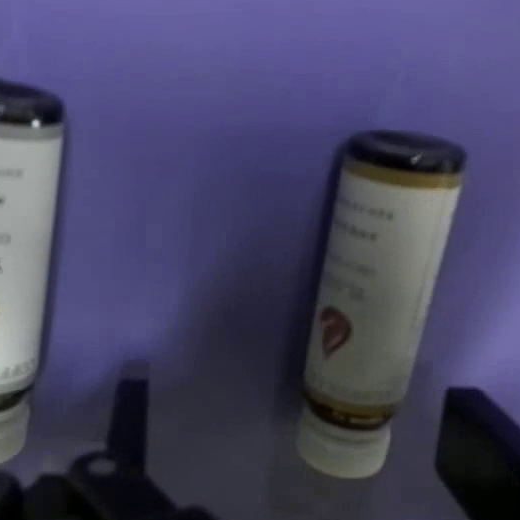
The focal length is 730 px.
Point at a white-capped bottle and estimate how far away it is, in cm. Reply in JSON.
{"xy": [403, 167], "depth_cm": 14.7}
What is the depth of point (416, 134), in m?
0.164
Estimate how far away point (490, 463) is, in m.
0.142
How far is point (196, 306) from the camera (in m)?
0.179
